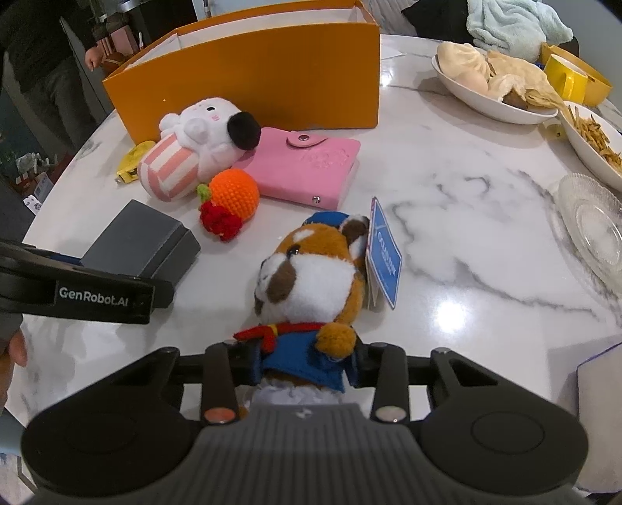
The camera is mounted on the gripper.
Operator: Using depth, how far is the point at (x=249, y=128) from the point at (x=325, y=348)?
Options: 100.1 centimetres | 45.7 centimetres | 20.8 centimetres
Robot: 20.8 centimetres
Operator: Estimate depth: the point at (x=465, y=371).
Options: 7.4 centimetres | 26.7 centimetres | 14.0 centimetres | 50.7 centimetres
Robot: 7.4 centimetres
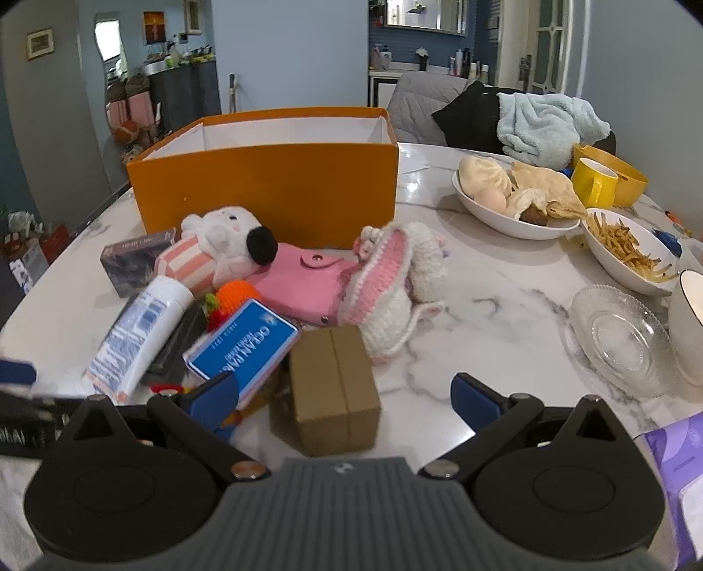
Operator: Using depth, how far is the point at (x=521, y=234) from the point at (x=456, y=392)?
Options: 19.6 centimetres | 51.9 centimetres | 31.9 centimetres
Robot: 31.9 centimetres
Operator: Estimate depth: the point at (x=241, y=123).
Options: 44.0 centimetres | 68.9 centimetres | 107.9 centimetres
Robot: 44.0 centimetres
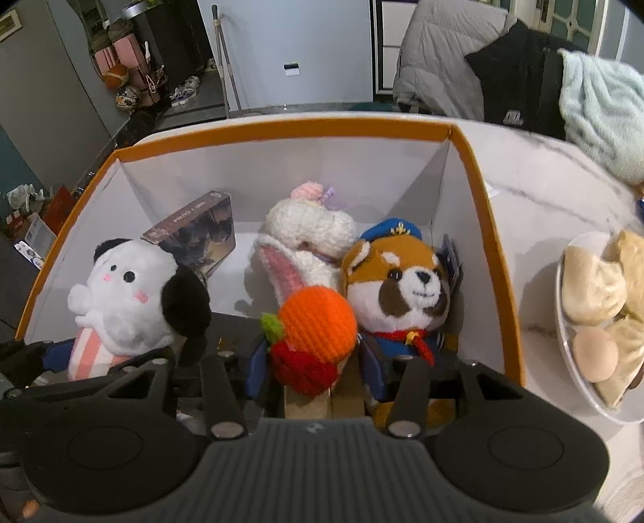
Operator: Using depth, how far is the point at (x=181, y=220) from the point at (x=273, y=320)?
Options: 13.9 centimetres | 39.8 centimetres | 23.6 centimetres | 8.2 centimetres
Robot: 13.9 centimetres
Operator: Estimate depth: the point at (x=273, y=320).
Options: 11.3 centimetres | 7.8 centimetres
Robot: 11.3 centimetres
